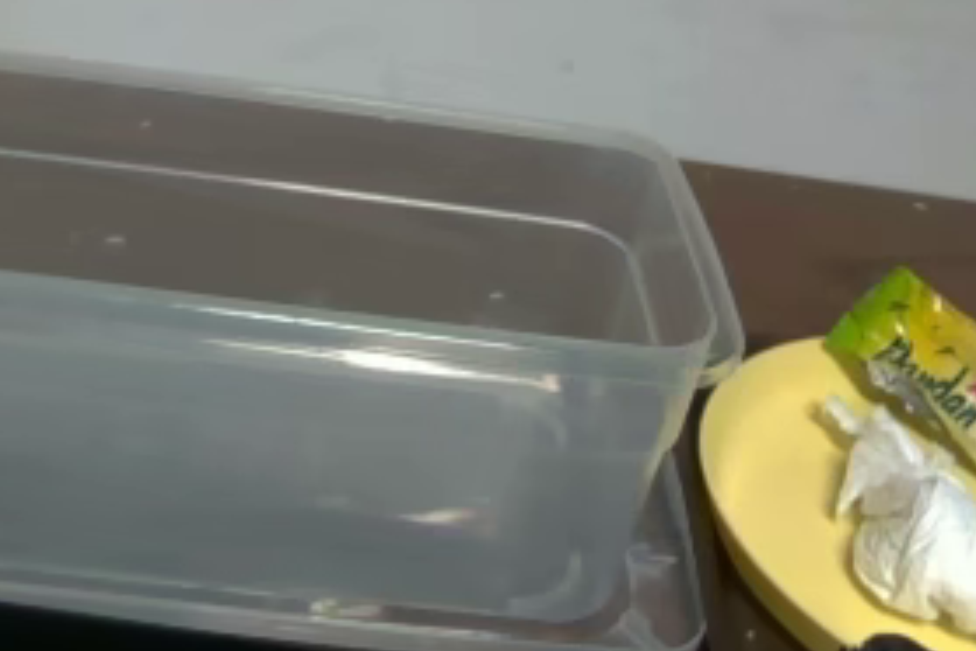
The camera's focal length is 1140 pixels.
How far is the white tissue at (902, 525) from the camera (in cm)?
33.6
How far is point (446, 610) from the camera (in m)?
0.314
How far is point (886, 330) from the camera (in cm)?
41.2
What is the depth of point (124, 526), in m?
0.306
